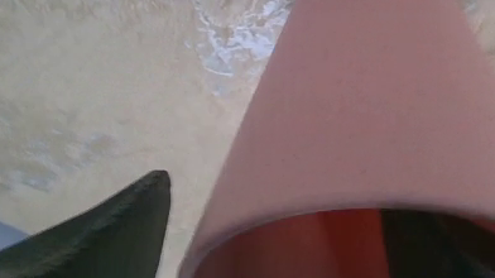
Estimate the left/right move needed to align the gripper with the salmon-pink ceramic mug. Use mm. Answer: 23 millimetres to the right
